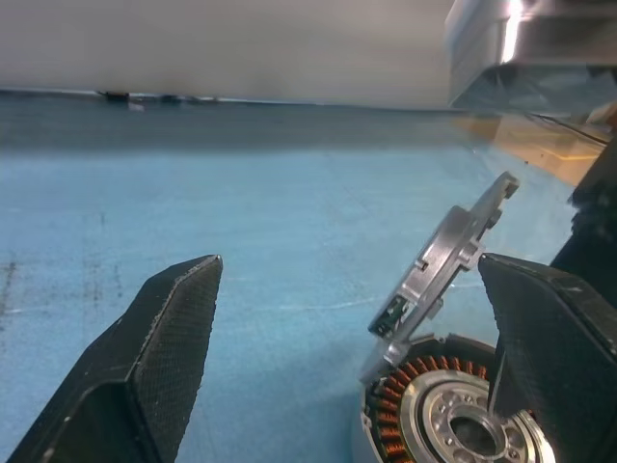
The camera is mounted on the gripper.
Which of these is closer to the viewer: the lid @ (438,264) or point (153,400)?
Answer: point (153,400)
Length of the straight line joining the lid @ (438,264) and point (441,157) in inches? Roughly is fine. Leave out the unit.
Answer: 18
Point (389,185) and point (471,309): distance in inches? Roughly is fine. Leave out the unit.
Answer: 8
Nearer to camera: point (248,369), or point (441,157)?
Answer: point (248,369)
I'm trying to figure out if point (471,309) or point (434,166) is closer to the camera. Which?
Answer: point (471,309)
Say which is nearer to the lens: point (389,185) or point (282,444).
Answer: point (282,444)
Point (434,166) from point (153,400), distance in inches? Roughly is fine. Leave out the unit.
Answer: 20
